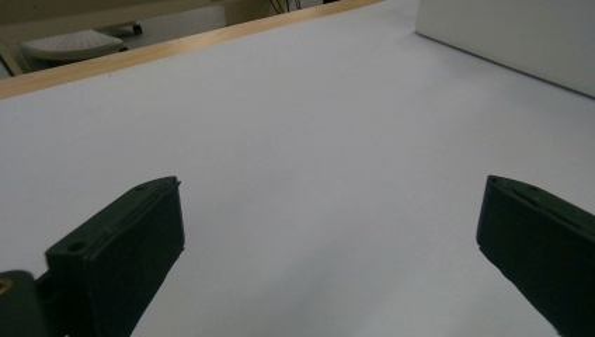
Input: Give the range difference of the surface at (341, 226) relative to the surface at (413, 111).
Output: -100mm.
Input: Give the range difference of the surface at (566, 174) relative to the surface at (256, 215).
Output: 40mm.
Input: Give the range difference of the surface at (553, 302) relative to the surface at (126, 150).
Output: -172mm.
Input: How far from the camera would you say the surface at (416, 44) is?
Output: 417mm.
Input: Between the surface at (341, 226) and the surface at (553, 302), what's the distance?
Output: 131mm.
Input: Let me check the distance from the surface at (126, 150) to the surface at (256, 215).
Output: 125mm.
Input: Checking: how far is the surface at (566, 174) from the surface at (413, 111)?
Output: 131mm.
